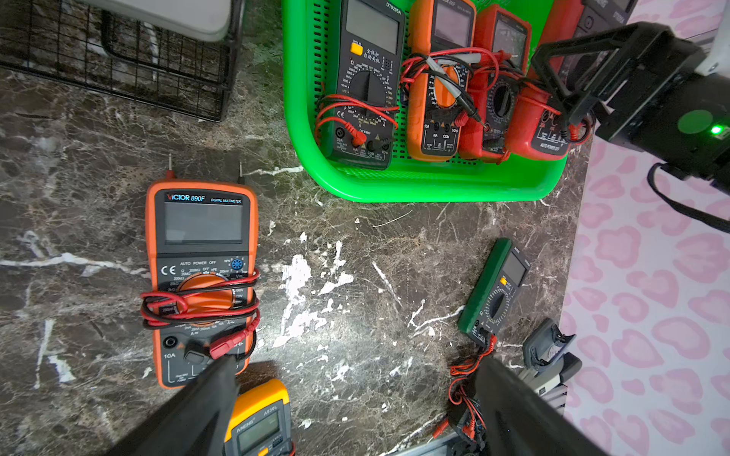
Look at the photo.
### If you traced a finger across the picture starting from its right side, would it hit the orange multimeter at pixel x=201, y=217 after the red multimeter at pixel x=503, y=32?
yes

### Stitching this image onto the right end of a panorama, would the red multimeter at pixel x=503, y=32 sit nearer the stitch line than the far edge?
no

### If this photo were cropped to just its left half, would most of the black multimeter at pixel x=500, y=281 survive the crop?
no

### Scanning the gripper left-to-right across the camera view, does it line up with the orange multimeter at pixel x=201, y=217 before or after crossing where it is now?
before

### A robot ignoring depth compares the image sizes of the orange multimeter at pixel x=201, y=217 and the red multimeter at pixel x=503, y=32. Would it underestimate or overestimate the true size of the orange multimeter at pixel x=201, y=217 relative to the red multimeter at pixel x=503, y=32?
overestimate

